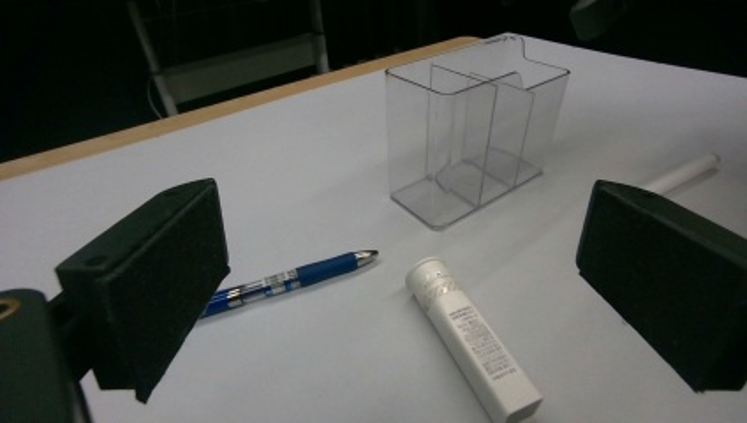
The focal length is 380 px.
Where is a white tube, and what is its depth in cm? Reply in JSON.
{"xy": [501, 385], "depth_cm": 16.8}
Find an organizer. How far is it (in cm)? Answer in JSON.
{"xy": [473, 97], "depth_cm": 22.5}
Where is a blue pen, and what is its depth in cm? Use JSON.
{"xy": [235, 296], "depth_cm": 23.1}
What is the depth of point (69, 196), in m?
0.34
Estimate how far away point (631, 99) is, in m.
0.44
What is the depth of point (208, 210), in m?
0.08
